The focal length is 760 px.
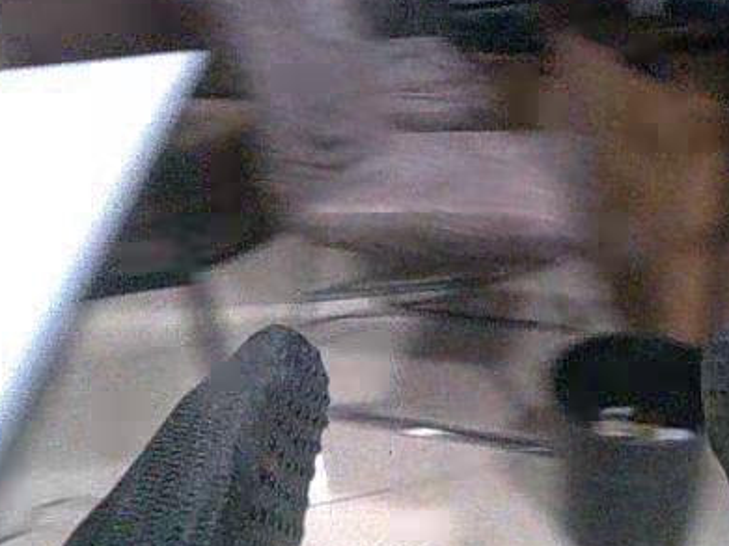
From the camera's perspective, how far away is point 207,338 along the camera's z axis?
92.2 cm

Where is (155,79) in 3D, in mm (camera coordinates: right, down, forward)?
(-234, -219, 899)

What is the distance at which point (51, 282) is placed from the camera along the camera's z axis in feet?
1.501

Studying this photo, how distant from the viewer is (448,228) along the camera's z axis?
1.110m

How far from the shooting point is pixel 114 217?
57.6 centimetres

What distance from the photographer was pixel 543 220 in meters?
1.063

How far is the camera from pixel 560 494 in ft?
3.790

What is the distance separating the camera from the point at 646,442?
2.850 ft

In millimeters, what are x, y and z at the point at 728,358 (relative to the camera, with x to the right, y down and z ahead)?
(44, 10, 88)

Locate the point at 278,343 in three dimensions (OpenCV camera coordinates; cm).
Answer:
(-1.0, 0.9, 9.4)

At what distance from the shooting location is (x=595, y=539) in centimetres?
101.3

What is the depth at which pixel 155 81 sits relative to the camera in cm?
89.4
